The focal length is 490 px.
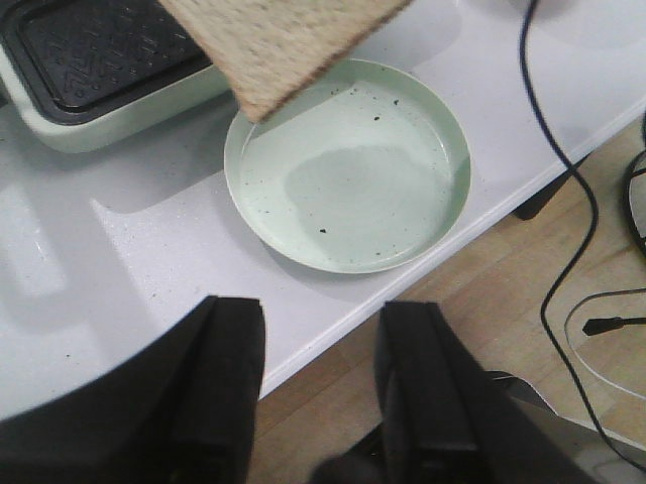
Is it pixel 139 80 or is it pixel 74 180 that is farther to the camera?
pixel 74 180

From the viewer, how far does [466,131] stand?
1.356 ft

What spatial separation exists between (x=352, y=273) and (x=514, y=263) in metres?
1.002

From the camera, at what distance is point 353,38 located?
0.240 m

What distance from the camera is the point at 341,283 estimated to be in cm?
35.2

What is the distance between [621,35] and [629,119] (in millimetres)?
96

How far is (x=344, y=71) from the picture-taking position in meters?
0.415

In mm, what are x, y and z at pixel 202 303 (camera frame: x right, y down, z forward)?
(-27, 18, 109)

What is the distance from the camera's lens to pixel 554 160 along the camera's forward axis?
40.7cm

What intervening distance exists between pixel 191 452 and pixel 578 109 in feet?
1.467

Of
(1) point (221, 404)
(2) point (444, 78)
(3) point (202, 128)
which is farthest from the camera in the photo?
(2) point (444, 78)

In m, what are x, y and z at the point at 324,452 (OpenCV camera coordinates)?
(0.001, 0.476, 1.018)

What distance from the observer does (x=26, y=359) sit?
0.317 metres

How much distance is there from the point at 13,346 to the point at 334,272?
212 mm

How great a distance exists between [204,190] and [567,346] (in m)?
1.072

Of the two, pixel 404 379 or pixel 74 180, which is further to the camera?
pixel 74 180

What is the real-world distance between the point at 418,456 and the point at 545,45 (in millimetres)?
471

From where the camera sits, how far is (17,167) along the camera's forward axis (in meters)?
0.371

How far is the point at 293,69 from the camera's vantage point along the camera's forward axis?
0.234 m

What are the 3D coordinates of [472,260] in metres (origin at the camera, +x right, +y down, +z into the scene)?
(0.369, 0.102, 1.228)

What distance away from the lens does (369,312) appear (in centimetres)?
35.0

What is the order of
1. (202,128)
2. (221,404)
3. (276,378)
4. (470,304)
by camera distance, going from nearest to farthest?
(221,404) < (276,378) < (202,128) < (470,304)

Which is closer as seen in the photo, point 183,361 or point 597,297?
point 183,361
